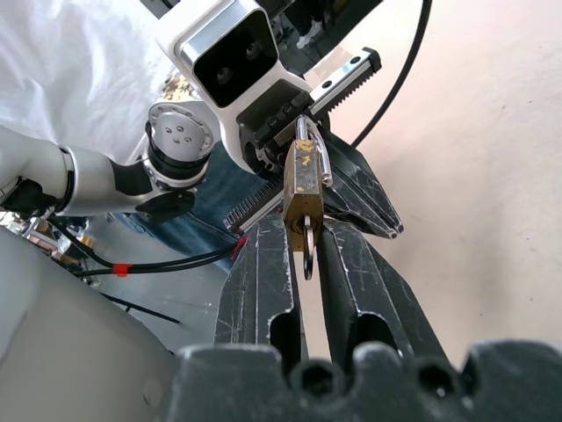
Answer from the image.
lens-to-padlock at (300, 190) distance - 86 mm
larger camera distance pixel (223, 112) or pixel (519, 19) - Pixel (519, 19)
pixel (115, 104) camera distance - 493 mm
pixel (61, 85) vs pixel (430, 129) closest - Pixel (430, 129)
pixel (61, 85) to the padlock at (300, 190) straight line - 516 mm
distance from camera to pixel (520, 223) - 215 mm
measured depth of pixel (46, 352) - 195 mm
